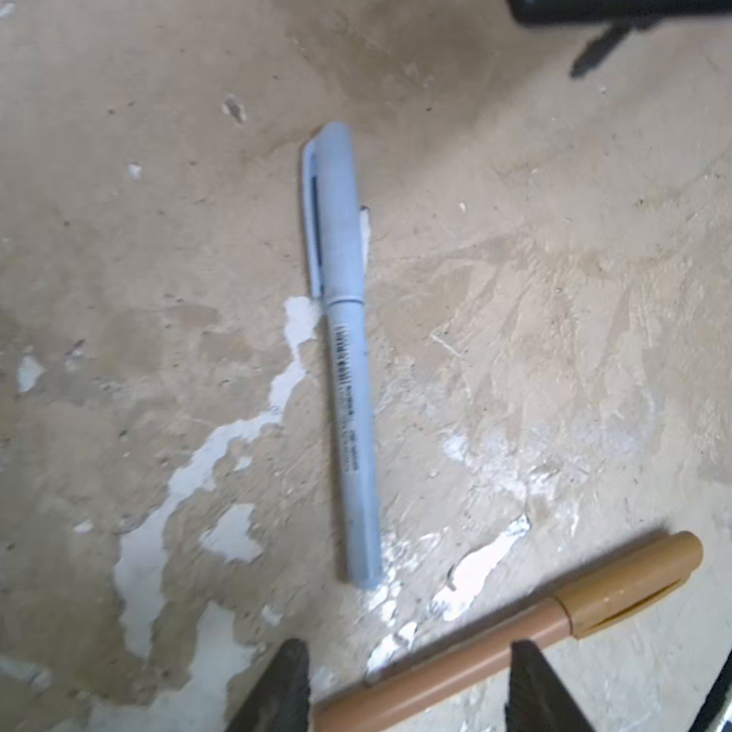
Operator: In this image, is the light blue cap seen at (335,207) narrower than 3 centimetres?
Robot: yes
Operator: What does the light blue cap seen at (335,207) measure lengthwise in centimetres?
Robot: 5.6 centimetres
